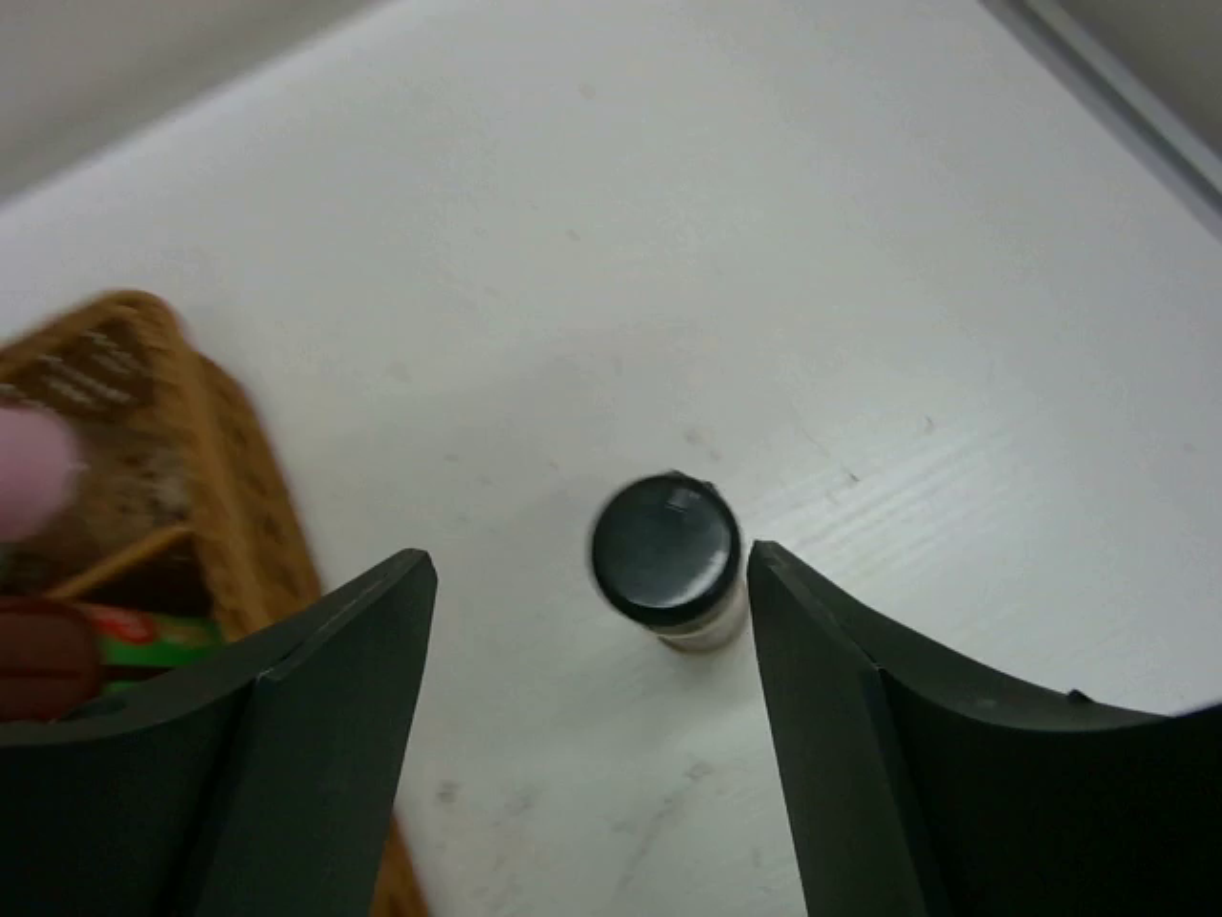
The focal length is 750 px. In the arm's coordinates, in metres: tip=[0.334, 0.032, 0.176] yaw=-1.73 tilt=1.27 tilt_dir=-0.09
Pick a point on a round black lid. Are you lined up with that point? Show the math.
Round black lid: pixel (663, 543)
Spot straight below the gripper: (642, 612)
Error right in the image ~ 0.007 m
Error up in the image ~ 0.017 m
Image right, in the arm's axes = (cos(yaw), sin(yaw)) = (cos(-1.73), sin(-1.73)) = (-0.159, -0.987)
Image up, in the arm's axes = (-sin(yaw), cos(yaw)) = (0.987, -0.159)
Move = error right * image right + error up * image up = 0.007 * (-0.159, -0.987) + 0.017 * (0.987, -0.159) = (0.016, -0.010) m
New position = tip + move = (0.334, 0.032) + (0.016, -0.010) = (0.350, 0.022) m
Distance to move = sqrt(0.016**2 + (-0.010)**2) = 0.019 m
Lined up (within 0.02 m)? 0.019 < 0.02, so yes
